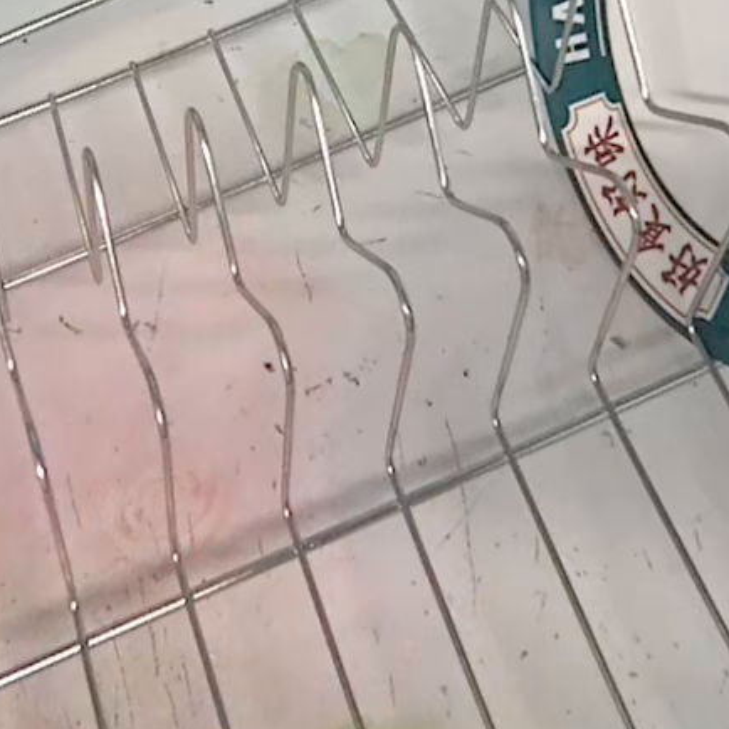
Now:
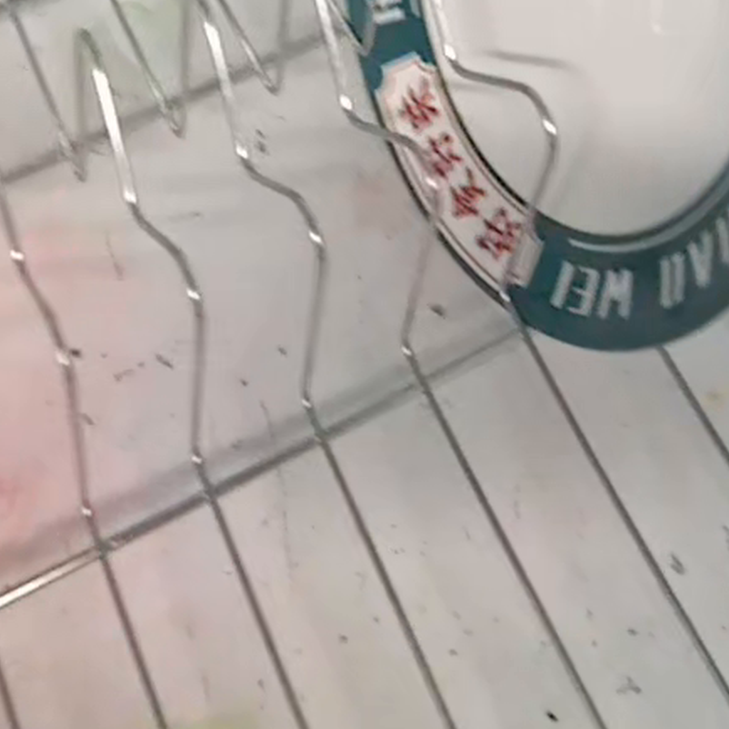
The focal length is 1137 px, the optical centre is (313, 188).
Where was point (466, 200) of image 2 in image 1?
[650, 236]
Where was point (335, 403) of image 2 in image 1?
[522, 425]
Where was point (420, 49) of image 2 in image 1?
[608, 88]
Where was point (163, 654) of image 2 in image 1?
[355, 655]
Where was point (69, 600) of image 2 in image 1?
[264, 597]
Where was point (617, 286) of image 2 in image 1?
out of view
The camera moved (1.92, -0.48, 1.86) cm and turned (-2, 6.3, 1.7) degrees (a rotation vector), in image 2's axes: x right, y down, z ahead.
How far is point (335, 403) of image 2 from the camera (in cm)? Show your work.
In image 1: (522, 425)
Lens distortion: small, but non-square pixels can throw off triangulation
Estimated depth ≈ 32.3 cm
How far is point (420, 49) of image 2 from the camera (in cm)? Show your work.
In image 1: (608, 88)
Lens distortion: small, but non-square pixels can throw off triangulation
Estimated depth ≈ 33.1 cm
